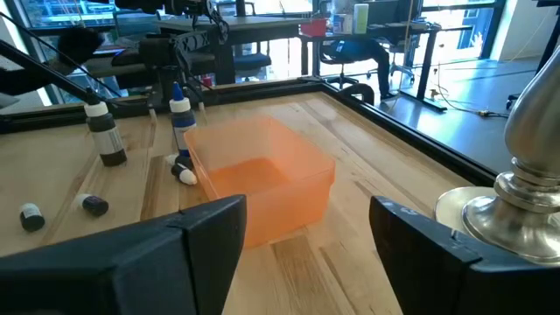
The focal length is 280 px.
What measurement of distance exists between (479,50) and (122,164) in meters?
4.917

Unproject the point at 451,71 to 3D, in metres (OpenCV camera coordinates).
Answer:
(2.295, -1.212, 3.919)

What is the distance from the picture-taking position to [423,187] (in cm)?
35.5

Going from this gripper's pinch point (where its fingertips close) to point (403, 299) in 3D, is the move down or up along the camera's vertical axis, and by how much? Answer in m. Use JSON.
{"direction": "down", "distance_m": 0.023}

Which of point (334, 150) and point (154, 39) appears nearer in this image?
point (334, 150)

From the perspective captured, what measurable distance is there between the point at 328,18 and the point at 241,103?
200.2 cm

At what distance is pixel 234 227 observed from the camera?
0.289 feet

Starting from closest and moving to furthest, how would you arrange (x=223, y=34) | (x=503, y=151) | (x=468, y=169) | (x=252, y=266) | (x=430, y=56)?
(x=252, y=266) < (x=468, y=169) < (x=223, y=34) < (x=503, y=151) < (x=430, y=56)

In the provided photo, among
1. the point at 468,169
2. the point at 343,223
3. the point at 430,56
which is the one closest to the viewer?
the point at 343,223

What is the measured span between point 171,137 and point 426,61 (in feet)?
9.861

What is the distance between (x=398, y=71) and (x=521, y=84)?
1422 millimetres

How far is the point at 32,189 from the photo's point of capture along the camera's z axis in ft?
1.245

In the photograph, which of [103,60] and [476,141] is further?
[476,141]

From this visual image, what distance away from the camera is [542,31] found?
369.2 cm

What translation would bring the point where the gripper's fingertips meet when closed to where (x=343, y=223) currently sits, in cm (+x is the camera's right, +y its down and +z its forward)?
(5.1, 5.2, 19.5)

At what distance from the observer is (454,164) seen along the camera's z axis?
38.5 centimetres

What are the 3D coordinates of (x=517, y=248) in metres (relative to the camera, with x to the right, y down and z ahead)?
(0.176, 0.069, 0.213)

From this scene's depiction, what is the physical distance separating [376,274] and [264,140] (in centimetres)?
24.4

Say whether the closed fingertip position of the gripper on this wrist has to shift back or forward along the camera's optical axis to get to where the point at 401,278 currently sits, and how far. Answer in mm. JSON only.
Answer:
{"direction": "back", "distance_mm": 26}

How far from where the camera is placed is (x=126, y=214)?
0.328m

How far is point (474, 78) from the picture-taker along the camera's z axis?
368.0 cm

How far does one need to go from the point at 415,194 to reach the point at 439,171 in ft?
0.249

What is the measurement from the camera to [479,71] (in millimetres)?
3930

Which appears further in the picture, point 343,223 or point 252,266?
point 343,223

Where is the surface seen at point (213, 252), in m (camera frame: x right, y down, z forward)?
(-0.019, 0.024, 0.071)

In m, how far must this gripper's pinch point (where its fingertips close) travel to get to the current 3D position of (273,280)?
0.163

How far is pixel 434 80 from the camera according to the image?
10.933ft
